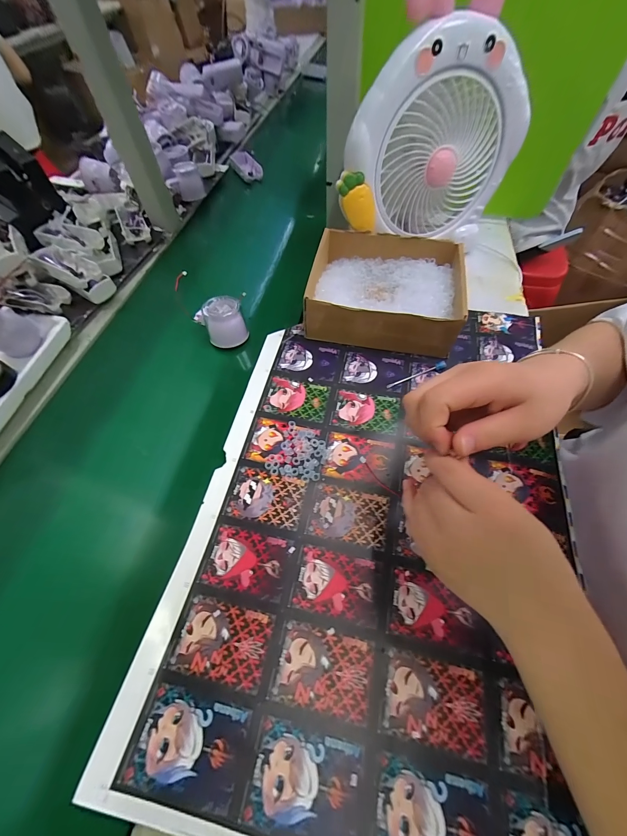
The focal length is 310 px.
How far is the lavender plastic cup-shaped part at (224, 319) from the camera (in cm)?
46.4
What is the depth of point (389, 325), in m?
0.434
